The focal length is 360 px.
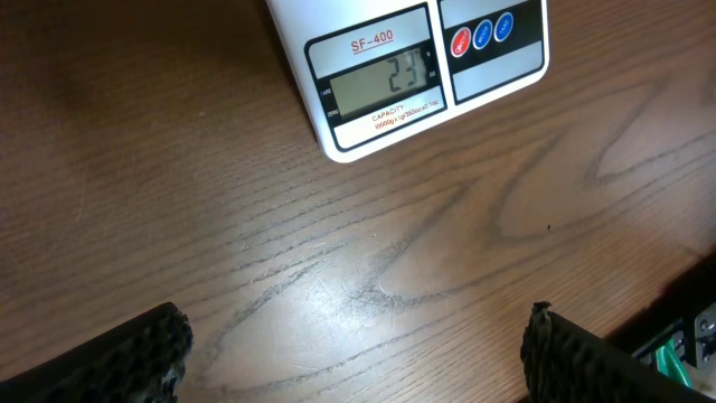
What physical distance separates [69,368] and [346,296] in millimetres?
169

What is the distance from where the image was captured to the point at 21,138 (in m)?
0.15

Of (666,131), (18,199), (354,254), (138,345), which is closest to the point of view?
(138,345)

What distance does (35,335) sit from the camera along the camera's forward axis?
0.17 meters

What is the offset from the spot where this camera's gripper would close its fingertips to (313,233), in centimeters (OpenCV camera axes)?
(-2.6, -1.6, 11.2)

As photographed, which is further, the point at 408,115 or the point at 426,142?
the point at 426,142

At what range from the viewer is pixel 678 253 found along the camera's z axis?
0.34m

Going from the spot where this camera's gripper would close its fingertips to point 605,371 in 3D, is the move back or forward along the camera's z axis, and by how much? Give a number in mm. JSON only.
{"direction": "back", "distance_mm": 25}

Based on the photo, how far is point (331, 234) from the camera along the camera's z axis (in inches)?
8.32

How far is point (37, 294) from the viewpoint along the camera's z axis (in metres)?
0.17

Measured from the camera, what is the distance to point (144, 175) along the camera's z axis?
0.564 ft

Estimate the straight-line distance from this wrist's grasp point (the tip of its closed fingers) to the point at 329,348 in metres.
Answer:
0.14

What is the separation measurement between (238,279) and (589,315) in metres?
0.29

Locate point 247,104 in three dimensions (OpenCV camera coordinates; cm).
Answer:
(-5.7, -4.9, 18.1)

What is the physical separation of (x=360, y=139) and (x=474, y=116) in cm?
8.5

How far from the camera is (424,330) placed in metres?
0.25

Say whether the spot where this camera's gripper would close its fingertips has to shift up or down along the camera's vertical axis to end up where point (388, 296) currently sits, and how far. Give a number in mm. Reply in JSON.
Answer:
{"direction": "down", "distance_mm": 27}

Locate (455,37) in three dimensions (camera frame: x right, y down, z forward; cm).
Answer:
(5.0, -8.7, 19.1)

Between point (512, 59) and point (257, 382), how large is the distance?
0.791 ft

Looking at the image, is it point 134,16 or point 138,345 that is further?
point 134,16

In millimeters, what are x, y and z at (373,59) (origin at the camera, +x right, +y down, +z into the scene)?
(6, -70, 178)

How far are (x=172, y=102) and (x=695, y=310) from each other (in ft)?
1.44

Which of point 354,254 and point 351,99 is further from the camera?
point 354,254

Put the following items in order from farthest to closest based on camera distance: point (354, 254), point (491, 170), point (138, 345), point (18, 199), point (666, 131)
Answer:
point (666, 131), point (491, 170), point (354, 254), point (18, 199), point (138, 345)

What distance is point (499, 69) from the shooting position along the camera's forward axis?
0.21 meters

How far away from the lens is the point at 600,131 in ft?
0.88

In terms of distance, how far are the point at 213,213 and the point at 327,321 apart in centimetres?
9.4
